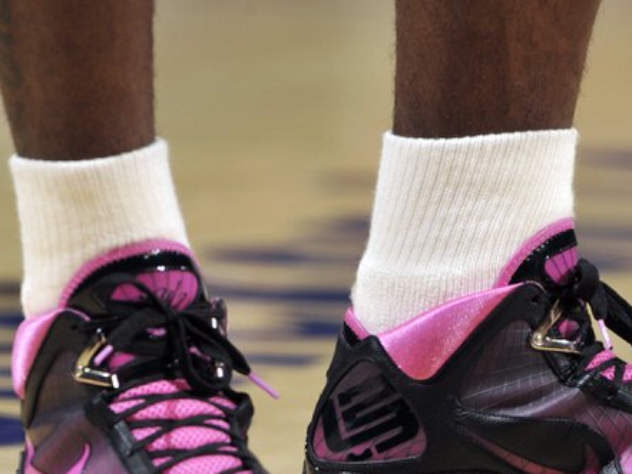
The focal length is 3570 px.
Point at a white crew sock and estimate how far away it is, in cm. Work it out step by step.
Location: (456, 215)
Opposite edges: (353, 298), (573, 129)
Apparent span = sqrt((573 - 353)^2 + (298 - 129)^2) = 277 px
Real span ≈ 14.9 cm
Depth = focal length * real span / apparent span = 3570 * 14.9 / 277 = 192.0 cm
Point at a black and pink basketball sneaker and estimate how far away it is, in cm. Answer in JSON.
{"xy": [571, 457], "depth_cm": 189.9}
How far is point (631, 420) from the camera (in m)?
1.899
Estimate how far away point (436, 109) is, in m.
1.905
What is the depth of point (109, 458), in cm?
180.3
